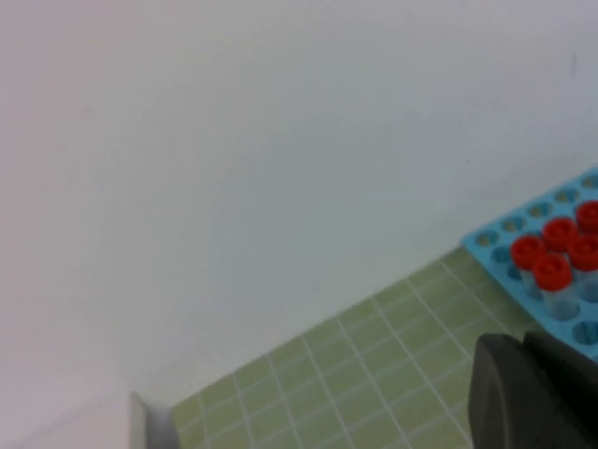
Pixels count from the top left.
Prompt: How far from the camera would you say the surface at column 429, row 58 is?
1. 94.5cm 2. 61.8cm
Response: 2. 61.8cm

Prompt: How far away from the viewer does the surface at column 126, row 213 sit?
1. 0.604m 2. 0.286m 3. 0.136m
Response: 1. 0.604m

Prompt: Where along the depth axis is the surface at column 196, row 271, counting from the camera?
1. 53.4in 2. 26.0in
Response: 2. 26.0in

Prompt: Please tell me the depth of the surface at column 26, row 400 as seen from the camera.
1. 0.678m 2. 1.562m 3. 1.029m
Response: 1. 0.678m

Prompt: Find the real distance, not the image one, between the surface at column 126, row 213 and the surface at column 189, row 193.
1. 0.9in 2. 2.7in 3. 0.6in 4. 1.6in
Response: 2. 2.7in

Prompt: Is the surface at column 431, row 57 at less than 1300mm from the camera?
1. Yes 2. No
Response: 1. Yes

